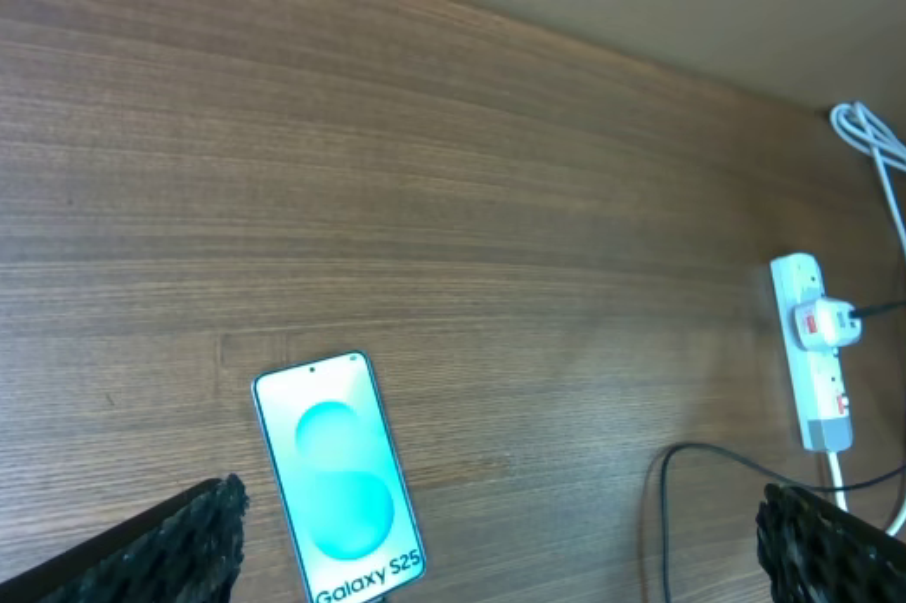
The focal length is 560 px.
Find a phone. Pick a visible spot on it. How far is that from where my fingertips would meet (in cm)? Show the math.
Where the fingertips would meet: at (504, 511), depth: about 9.5 cm
Phone: at (319, 404), depth: about 33.6 cm
Ahead = object depth - fingertip depth = 33.6 - 9.5 = 24.1 cm
Right of the fingertips: about -11.3 cm
Down from the fingertips: about 2.1 cm
Straight-line distance = sqrt(ahead^2 + right^2 + down^2) = sqrt(24.1^2 + (-11.3)^2 + 2.1^2) = 26.7 cm
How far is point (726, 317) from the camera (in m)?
0.55
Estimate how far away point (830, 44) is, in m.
0.59
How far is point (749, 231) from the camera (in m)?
0.60
